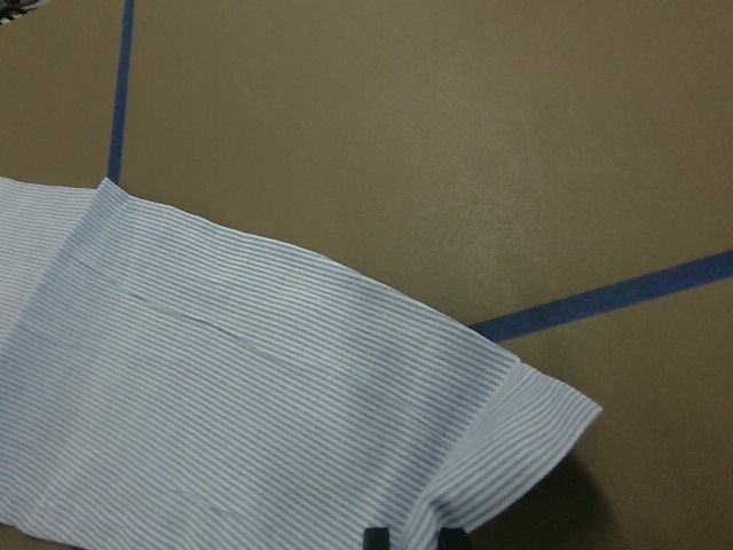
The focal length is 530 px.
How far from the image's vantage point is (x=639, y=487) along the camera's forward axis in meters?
0.175

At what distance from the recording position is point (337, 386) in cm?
22.0

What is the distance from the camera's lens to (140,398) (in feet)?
0.829

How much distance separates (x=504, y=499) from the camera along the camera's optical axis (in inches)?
6.29

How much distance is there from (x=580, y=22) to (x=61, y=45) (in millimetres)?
391

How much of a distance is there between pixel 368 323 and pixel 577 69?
0.158 metres

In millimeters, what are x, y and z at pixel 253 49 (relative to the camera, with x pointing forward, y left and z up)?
(340, 73, 144)

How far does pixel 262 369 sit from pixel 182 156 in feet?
0.501

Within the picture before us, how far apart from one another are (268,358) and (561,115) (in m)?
0.175

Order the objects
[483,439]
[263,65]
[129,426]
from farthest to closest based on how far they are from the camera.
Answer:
[263,65] → [129,426] → [483,439]

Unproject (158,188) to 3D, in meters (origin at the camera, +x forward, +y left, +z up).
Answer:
(0.312, 0.123, 0.050)

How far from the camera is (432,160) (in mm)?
258

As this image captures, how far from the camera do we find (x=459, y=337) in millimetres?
211

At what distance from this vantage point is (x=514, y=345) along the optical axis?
20.7cm

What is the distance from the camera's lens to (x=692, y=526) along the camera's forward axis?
0.165 meters

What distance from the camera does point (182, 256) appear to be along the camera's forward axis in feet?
0.930

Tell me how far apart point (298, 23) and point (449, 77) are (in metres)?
0.120

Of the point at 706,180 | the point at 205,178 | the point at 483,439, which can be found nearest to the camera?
the point at 483,439

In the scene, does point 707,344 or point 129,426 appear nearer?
point 707,344

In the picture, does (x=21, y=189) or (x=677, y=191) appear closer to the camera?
(x=677, y=191)

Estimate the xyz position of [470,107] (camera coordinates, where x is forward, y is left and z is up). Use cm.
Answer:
(26.4, -5.1, 8.3)

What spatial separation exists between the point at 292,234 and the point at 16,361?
170mm

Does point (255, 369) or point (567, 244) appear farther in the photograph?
point (255, 369)
